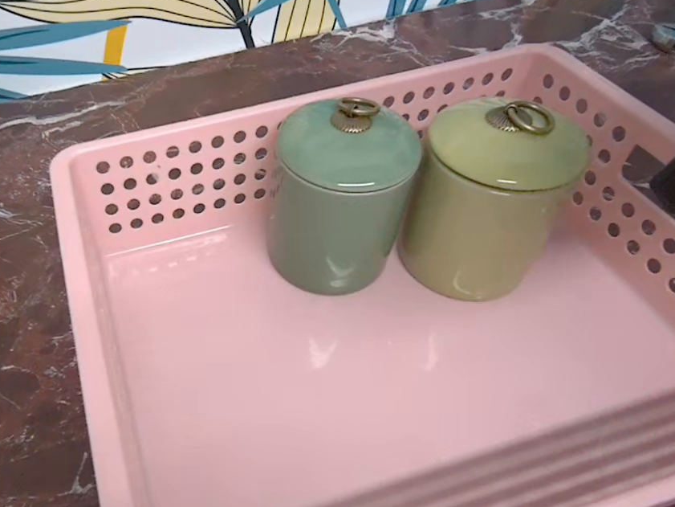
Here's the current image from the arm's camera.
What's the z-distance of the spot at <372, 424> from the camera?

Its depth is about 0.301 meters.

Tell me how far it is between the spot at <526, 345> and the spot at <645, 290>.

Approximately 0.084 meters.

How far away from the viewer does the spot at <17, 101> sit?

Maybe 0.460 meters.

